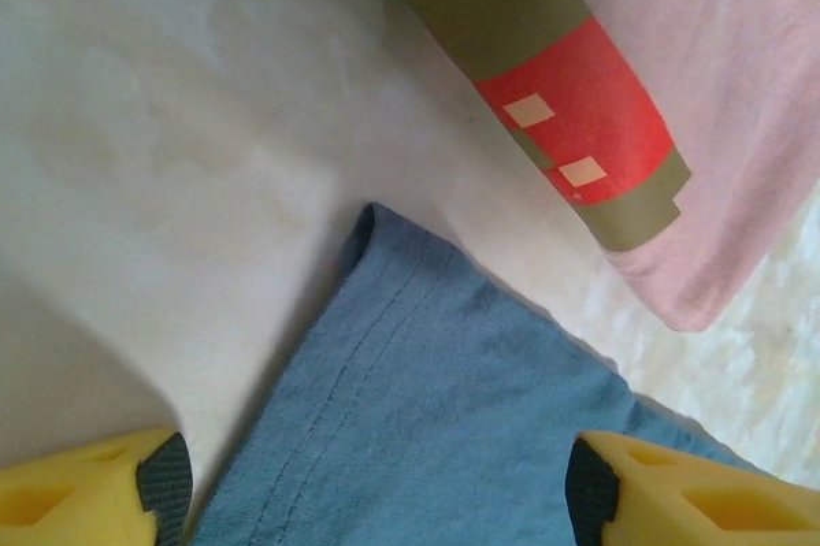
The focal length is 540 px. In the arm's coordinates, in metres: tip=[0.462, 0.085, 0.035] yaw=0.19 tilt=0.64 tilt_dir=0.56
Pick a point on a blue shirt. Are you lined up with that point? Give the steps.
Blue shirt: pixel (423, 390)
Spot straight below the gripper: (327, 412)
Error right in the image ~ 0.024 m
Error up in the image ~ -0.003 m
Image right, in the arm's axes = (cos(yaw), sin(yaw)) = (cos(0.19), sin(0.19)) = (0.982, 0.189)
Image up, in the arm's axes = (-sin(yaw), cos(yaw)) = (-0.189, 0.982)
Move = error right * image right + error up * image up = 0.024 * (0.982, 0.189) + (-0.003) * (-0.189, 0.982) = (0.024, 0.002) m
Target = tip + move = (0.462, 0.085) + (0.024, 0.002) = (0.486, 0.087) m
Length of the move = sqrt(0.024**2 + 0.002**2) = 0.024 m
Lined up (within 0.02 m)? 0.024 >= 0.02, so no
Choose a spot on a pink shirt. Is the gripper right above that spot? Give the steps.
Pink shirt: pixel (738, 132)
Spot straight below the gripper: (327, 412)
Error right in the image ~ 0.094 m
Error up in the image ~ 0.055 m
Image right, in the arm's axes = (cos(yaw), sin(yaw)) = (cos(0.19), sin(0.19)) = (0.982, 0.189)
Image up, in the arm's axes = (-sin(yaw), cos(yaw)) = (-0.189, 0.982)
Move = error right * image right + error up * image up = 0.094 * (0.982, 0.189) + 0.055 * (-0.189, 0.982) = (0.082, 0.072) m
Target = tip + move = (0.462, 0.085) + (0.082, 0.072) = (0.544, 0.157) m
Length of the move = sqrt(0.082**2 + 0.072**2) = 0.109 m
Lined up (within 0.02 m)? 0.109 >= 0.02, so no
